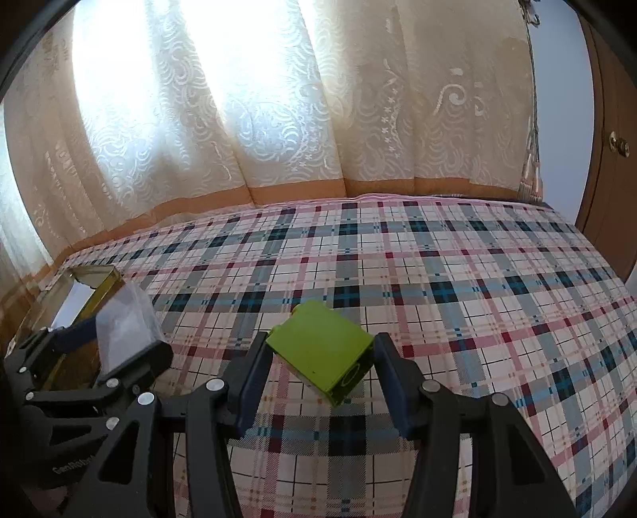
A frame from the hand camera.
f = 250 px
Q: Looking at this photo, is the spot at pixel (x=356, y=468) or the spot at pixel (x=200, y=393) farther from where the picture was taken?
A: the spot at pixel (x=356, y=468)
B: the spot at pixel (x=200, y=393)
A: A
Q: Please identify which of the spot at pixel (x=424, y=119) and the spot at pixel (x=448, y=373) is nearest the camera.
A: the spot at pixel (x=448, y=373)
B: the spot at pixel (x=424, y=119)
A: A
Q: Depth estimate for the spot at pixel (x=480, y=317), please.
A: 0.163 metres
B: 0.101 metres
A: A
Q: Tell me which of the spot at pixel (x=316, y=247) and the spot at pixel (x=391, y=471) sits nearer to the lens.
A: the spot at pixel (x=391, y=471)
B: the spot at pixel (x=316, y=247)
A: A
Q: Can you estimate how far the spot at pixel (x=448, y=373) is from the spot at pixel (x=424, y=119)?
A: 0.476 metres
B: 0.301 metres
A: B
Q: Let me check the distance from the spot at pixel (x=391, y=471) to the spot at pixel (x=480, y=317).
A: 0.132 metres
B: 0.063 metres
A: A
Q: Could you work out the distance between the spot at pixel (x=316, y=247) and the spot at pixel (x=356, y=468)?
A: 0.087 metres
B: 0.210 metres
C: 0.135 metres
A: B
